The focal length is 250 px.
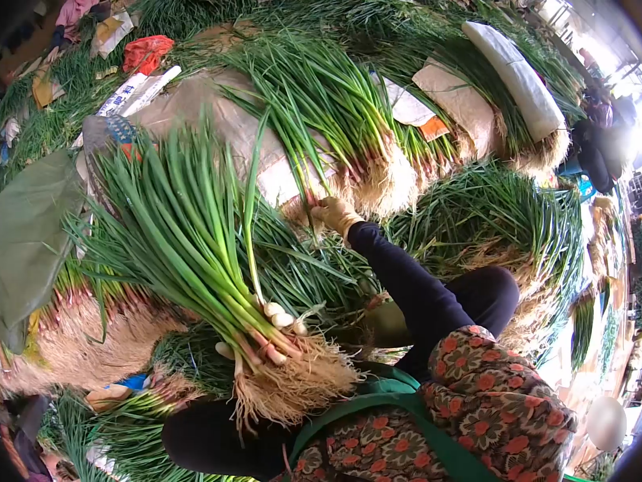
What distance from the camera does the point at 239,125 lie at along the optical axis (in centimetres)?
54.1

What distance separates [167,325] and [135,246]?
0.21 m

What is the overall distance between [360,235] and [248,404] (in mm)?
322

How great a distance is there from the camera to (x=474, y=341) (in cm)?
21.6

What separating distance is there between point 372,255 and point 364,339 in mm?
265

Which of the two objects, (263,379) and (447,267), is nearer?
(263,379)

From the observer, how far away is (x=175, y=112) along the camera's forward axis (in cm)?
56.5

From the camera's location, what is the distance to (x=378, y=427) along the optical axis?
22.4 cm

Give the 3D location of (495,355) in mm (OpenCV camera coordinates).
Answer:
(176, 115, 182)

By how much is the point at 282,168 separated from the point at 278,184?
0.136 ft

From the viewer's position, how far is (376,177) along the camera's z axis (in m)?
0.54

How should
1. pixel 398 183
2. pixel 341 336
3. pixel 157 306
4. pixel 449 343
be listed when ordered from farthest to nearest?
1. pixel 398 183
2. pixel 341 336
3. pixel 157 306
4. pixel 449 343

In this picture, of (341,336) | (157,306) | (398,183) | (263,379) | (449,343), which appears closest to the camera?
(449,343)

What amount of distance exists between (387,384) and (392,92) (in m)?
0.87

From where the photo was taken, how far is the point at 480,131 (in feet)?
2.35

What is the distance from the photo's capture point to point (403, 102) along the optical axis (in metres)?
0.73

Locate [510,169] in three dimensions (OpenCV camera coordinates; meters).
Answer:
(0.778, -0.292, 0.762)

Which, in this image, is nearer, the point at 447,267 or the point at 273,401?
the point at 273,401

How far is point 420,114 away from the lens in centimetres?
73.9

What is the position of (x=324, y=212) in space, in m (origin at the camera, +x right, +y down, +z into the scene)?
(0.008, -0.064, 0.546)

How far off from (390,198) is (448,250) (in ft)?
0.86

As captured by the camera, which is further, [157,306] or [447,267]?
[447,267]

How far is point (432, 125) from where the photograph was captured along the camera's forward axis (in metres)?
0.73
